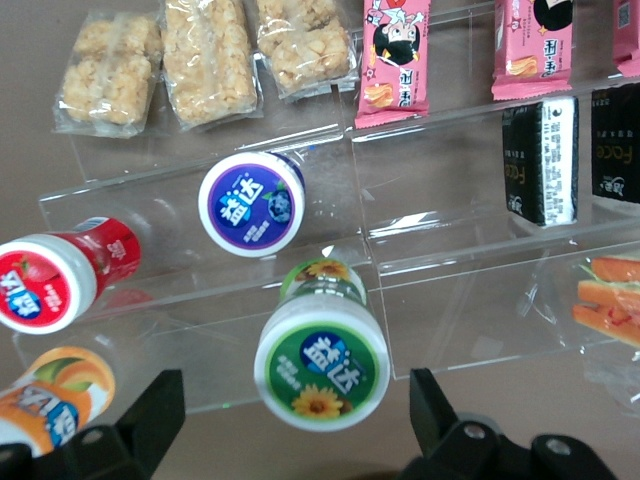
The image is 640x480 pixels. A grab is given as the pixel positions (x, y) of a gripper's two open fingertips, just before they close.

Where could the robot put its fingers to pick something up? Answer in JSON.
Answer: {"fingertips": [[203, 238], [324, 163]]}

